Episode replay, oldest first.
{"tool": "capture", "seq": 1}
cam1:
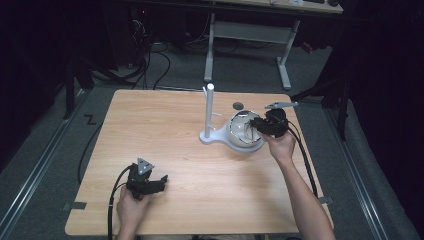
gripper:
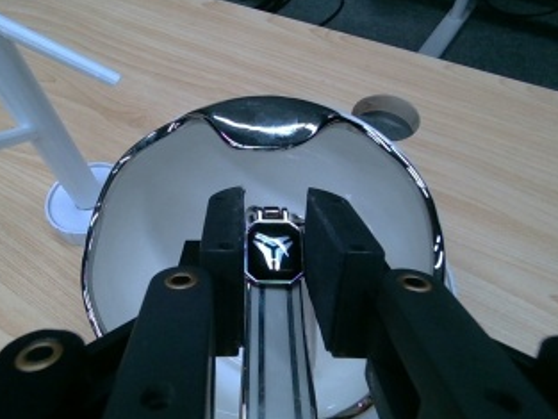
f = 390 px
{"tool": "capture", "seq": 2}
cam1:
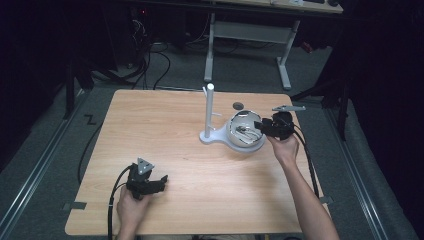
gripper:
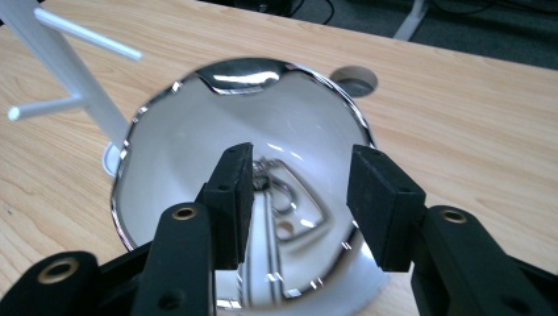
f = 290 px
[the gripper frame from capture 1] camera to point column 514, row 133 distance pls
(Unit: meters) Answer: 0.291 meters.
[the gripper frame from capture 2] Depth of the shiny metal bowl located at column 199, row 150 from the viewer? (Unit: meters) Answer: 0.199 meters.
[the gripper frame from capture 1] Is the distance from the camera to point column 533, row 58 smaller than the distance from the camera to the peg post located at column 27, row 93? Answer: No.
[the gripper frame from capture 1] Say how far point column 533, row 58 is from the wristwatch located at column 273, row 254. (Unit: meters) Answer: 1.567 meters.
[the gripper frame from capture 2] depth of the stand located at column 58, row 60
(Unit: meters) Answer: 0.170 meters.
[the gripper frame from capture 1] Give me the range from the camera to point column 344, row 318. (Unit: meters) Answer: 0.081 meters.
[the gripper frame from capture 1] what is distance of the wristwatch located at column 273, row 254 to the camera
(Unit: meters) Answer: 0.103 meters.
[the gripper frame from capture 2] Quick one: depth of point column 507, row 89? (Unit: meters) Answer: 0.268 meters.
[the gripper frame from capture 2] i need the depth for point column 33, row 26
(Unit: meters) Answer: 0.155 meters.
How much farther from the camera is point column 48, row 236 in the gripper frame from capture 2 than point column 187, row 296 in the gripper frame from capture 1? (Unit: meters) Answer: 0.164 meters.
